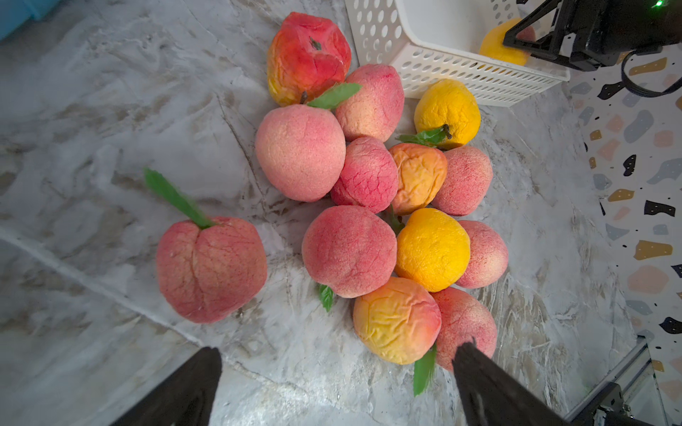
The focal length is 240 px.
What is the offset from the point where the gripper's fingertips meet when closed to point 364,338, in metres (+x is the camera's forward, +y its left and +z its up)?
(0.099, -0.022, -0.038)

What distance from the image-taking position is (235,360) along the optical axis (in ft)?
0.59

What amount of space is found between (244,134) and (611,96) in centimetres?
81.8

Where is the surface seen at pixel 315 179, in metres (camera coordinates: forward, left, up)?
(0.176, 0.016, 0.029)

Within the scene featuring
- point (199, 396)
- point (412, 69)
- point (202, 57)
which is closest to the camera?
point (199, 396)

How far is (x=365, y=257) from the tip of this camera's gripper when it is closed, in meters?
0.08

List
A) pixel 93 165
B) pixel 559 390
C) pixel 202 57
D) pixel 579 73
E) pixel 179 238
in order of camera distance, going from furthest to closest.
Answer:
pixel 579 73
pixel 559 390
pixel 202 57
pixel 93 165
pixel 179 238

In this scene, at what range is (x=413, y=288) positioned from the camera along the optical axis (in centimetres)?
19.2

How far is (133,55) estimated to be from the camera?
0.597 feet

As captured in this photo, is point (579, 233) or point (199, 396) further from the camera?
point (579, 233)

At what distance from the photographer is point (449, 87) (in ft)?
0.86

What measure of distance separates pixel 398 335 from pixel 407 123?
0.24 m

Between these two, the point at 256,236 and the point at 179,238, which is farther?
the point at 256,236

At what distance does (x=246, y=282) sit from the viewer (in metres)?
0.15

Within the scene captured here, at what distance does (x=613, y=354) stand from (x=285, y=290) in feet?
2.14

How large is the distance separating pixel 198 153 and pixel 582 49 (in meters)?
0.41

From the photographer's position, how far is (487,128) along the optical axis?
38.6 centimetres

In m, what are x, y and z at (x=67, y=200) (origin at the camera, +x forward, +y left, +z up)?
(0.153, 0.173, 0.013)

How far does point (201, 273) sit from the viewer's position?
13.5 cm

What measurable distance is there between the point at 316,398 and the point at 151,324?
137 millimetres

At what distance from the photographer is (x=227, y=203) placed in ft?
0.64

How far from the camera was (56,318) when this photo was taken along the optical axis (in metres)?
0.14

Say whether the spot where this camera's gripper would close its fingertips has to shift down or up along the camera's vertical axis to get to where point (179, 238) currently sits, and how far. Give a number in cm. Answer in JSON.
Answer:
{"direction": "up", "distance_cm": 4.2}

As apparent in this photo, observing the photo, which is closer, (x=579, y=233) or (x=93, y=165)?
(x=93, y=165)

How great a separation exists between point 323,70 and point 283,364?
8.64 inches

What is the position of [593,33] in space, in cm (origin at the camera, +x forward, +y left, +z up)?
(25.8, -27.5, 19.0)

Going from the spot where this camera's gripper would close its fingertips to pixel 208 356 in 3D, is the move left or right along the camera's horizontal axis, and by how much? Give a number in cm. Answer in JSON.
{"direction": "left", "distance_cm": 4.8}
